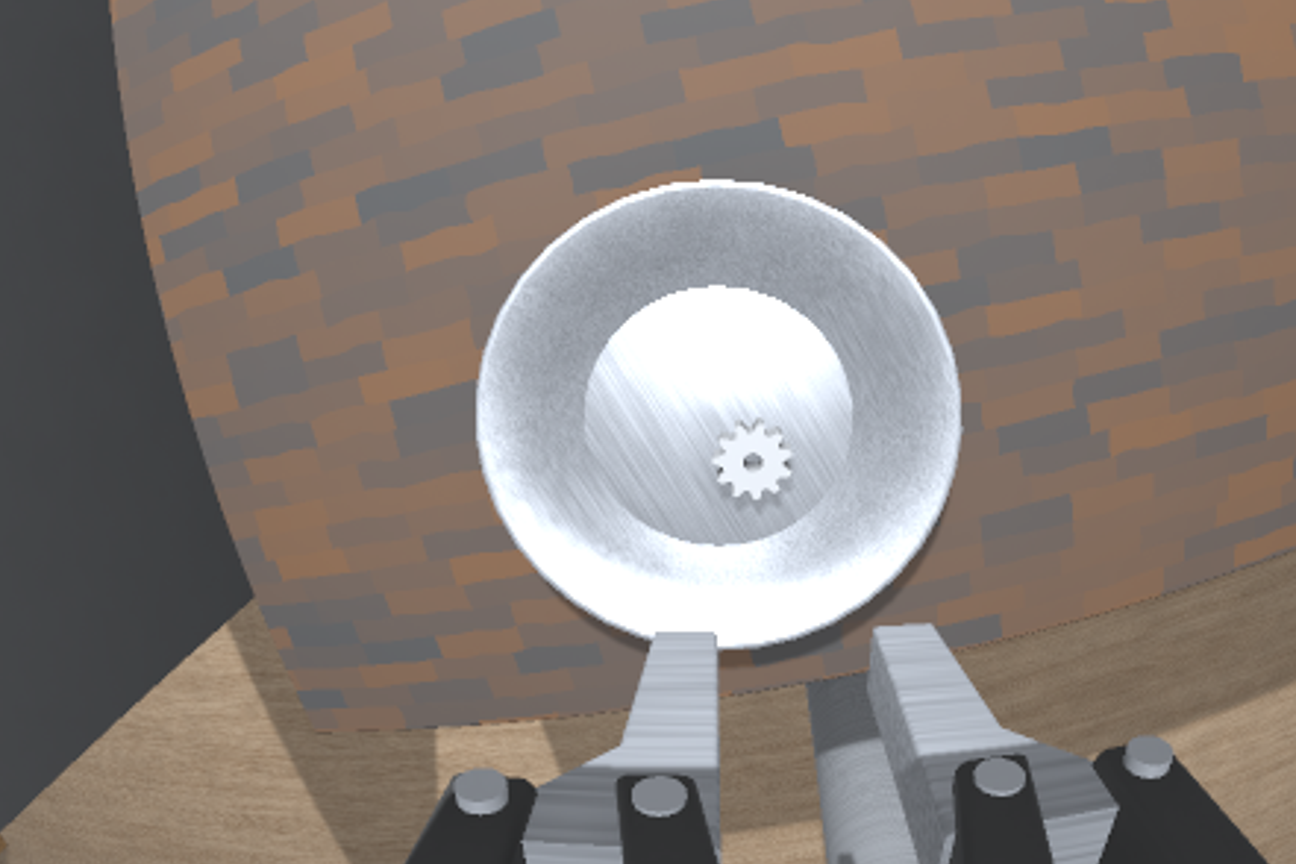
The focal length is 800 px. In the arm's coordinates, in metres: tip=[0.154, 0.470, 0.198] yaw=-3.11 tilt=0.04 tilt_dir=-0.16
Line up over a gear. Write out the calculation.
Gear: pixel (756, 471)
Going straight down, the gripper lands at: (752, 328)
Gap right in the picture ≈ 0.002 m
Gap up in the picture ≈ -0.063 m
Picture right, in the arm's axes = (cos(yaw), sin(yaw)) = (cos(-3.11), sin(-3.11)) = (-1.000, -0.032)
Picture up, in the arm's axes = (-sin(yaw), cos(yaw)) = (0.032, -1.000)
Move = gap right × picture right + gap up × picture up = 0.002 × (-1.000, -0.032) + (-0.063) × (0.032, -1.000) = (-0.004, 0.063) m
Target = tip + move = (0.154, 0.470) + (-0.004, 0.063) = (0.150, 0.533) m
Length of the move = √((-0.004)² + 0.063²) = 0.063 m
Lined up before the move (within 0.02 m)? 0.063 ≥ 0.02, so no
